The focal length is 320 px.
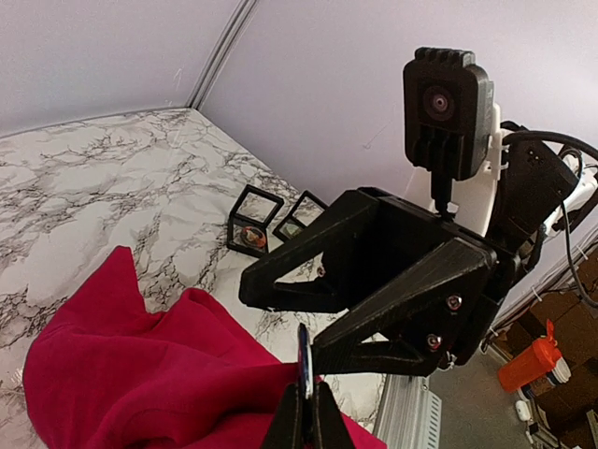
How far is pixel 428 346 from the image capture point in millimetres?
128

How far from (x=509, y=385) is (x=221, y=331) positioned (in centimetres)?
73.4

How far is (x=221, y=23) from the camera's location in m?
0.647

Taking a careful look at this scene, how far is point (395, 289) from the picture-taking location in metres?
0.107

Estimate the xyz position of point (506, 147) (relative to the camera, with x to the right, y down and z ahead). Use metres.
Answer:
(0.129, -0.053, 0.168)

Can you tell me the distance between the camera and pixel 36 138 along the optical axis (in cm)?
37.2

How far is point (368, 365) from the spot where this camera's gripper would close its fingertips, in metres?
0.031

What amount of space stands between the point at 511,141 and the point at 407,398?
426mm

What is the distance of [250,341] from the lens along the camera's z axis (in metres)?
0.367

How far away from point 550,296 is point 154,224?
2317 millimetres

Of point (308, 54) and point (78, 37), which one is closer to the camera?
point (78, 37)

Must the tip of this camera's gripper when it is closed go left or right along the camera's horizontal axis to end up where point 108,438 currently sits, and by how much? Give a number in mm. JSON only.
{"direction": "left", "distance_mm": 142}

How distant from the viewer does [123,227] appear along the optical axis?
37.9 cm

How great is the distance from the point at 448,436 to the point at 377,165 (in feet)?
1.890

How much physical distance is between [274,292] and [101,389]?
202 millimetres

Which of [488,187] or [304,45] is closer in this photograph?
[488,187]

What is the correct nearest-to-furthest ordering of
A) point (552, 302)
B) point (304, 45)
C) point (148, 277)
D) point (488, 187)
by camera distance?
point (488, 187) < point (148, 277) < point (304, 45) < point (552, 302)

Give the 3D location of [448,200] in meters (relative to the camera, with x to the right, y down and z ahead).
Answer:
(0.075, -0.016, 0.152)

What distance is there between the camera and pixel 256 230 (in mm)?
522

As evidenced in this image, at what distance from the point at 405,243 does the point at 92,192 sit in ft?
1.413

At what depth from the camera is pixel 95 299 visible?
0.274 meters

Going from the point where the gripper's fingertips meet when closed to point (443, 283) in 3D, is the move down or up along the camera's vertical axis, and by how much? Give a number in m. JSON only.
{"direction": "up", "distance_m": 0.034}

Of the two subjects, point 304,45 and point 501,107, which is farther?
point 304,45

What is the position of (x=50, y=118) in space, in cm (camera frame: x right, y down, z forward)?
(-46.4, -20.5, 42.2)

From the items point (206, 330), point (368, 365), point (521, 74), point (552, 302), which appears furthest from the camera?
point (552, 302)

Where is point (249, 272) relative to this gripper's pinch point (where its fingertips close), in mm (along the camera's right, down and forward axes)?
(-22, -37, 28)

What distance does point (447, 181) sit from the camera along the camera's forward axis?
147mm
